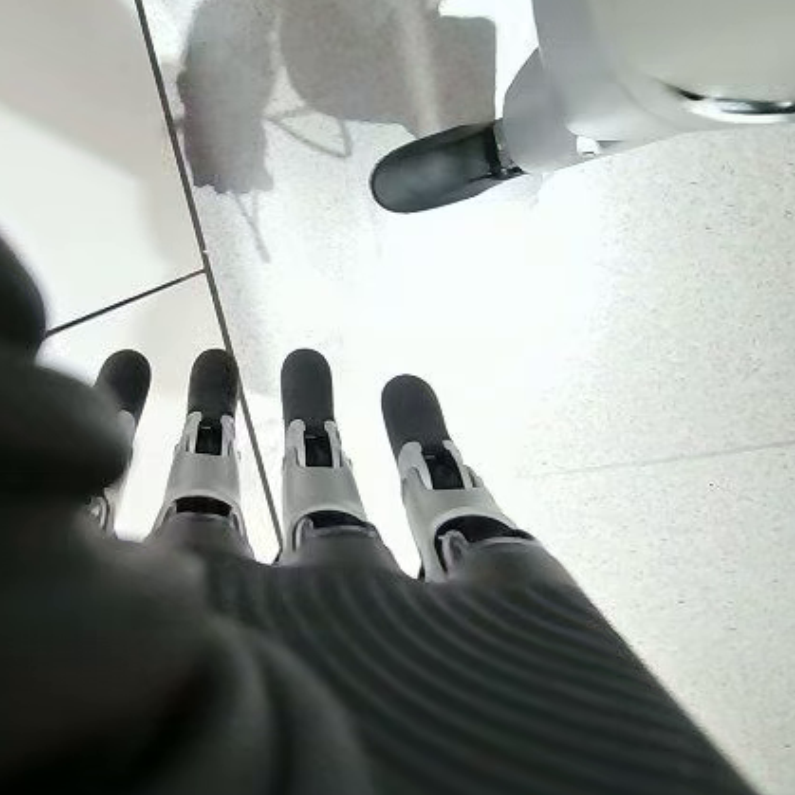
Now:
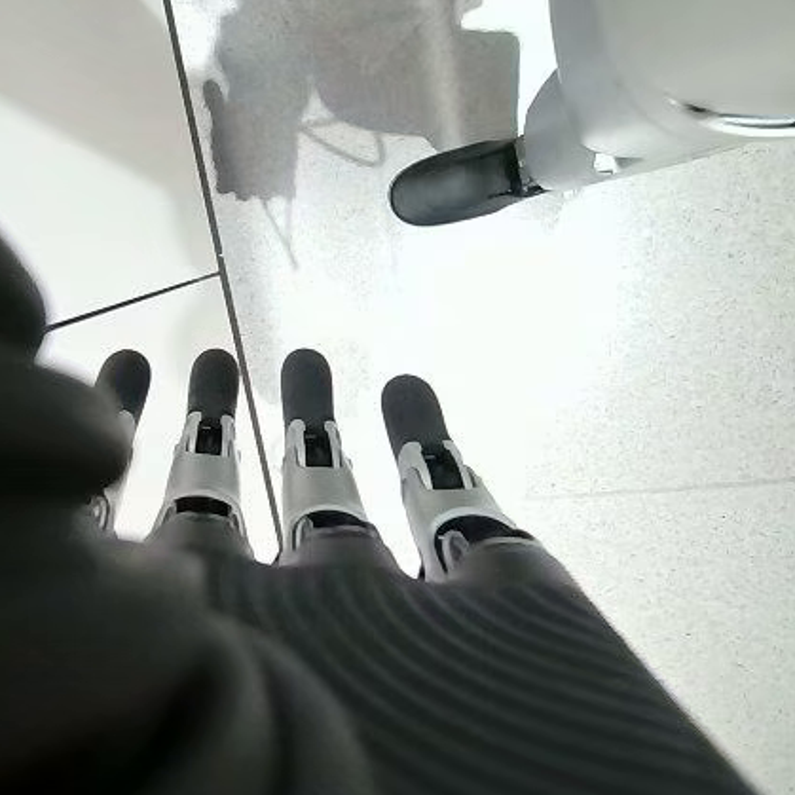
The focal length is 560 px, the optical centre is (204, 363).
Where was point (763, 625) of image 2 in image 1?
[754, 588]
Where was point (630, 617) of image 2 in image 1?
[625, 588]
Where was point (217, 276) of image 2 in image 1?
[203, 272]
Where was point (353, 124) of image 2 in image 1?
[331, 113]
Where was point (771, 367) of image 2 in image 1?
[750, 336]
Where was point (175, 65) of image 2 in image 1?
[148, 59]
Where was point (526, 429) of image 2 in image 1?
[515, 409]
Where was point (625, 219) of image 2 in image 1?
[603, 197]
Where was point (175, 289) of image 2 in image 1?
[167, 287]
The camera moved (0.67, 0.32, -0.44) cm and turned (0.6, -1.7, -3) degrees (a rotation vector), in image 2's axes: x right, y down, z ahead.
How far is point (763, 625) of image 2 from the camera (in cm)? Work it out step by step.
Same point in image 1: (754, 588)
Lens distortion: too large to triangulate
Depth by eye ~ 57.8 cm
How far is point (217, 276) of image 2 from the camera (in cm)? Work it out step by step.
Same point in image 1: (203, 272)
Lens distortion: small
With the camera's turn undone = (203, 272) rotated by (-0.6, 1.7, 3) degrees = (224, 278)
Disparity in x = 224 - 217 = 7 px, too small to triangulate
Depth by eye ~ 54.9 cm
